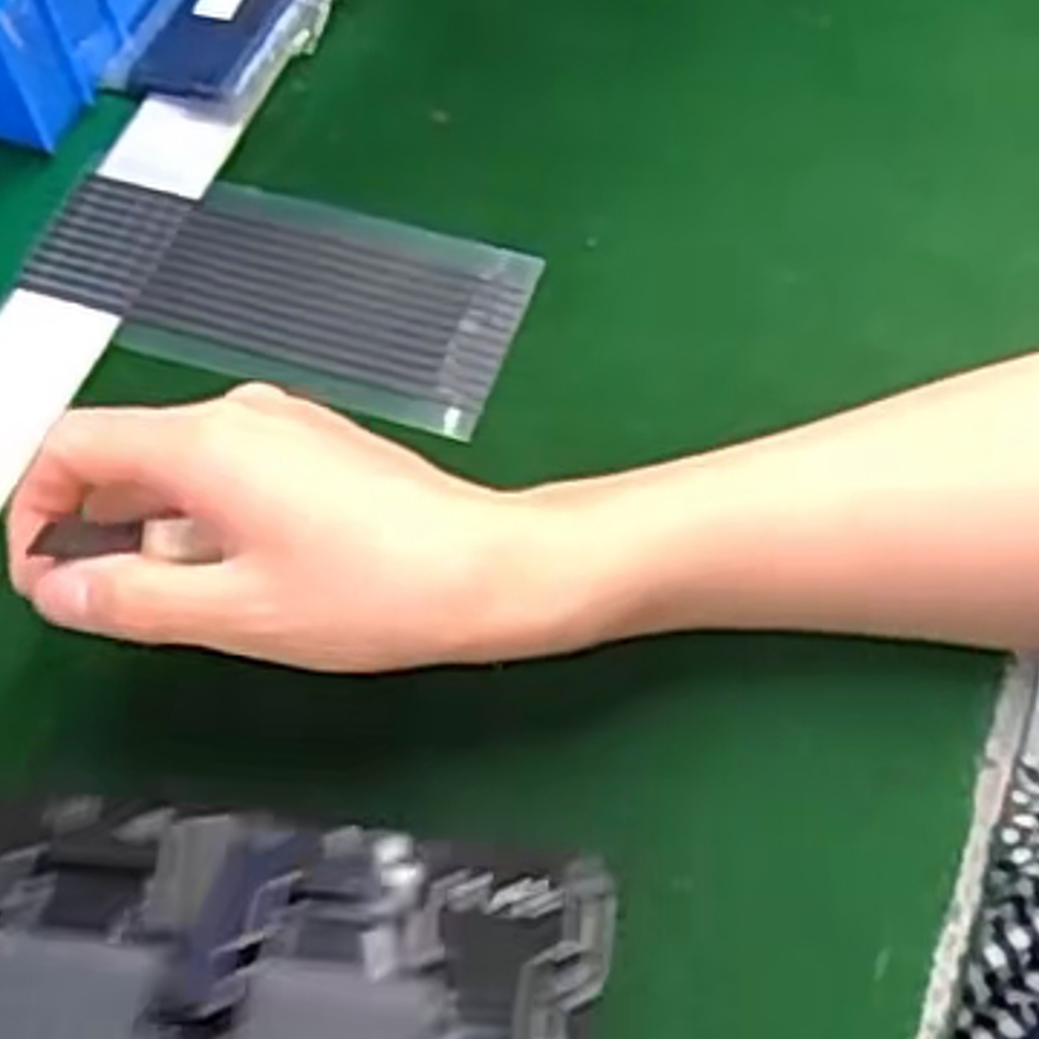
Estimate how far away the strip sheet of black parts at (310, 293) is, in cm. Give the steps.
Opposite edges: (50, 223), (507, 357)
True size ≈ 15.6 cm
Size in pixels = sqrt((507 - 50)^2 + (357 - 223)^2) = 476 px
Focal length ≈ 1630 px
Distance = focal length * true size / size in pixels = 1630 * 15.6 / 476 = 53.4 cm
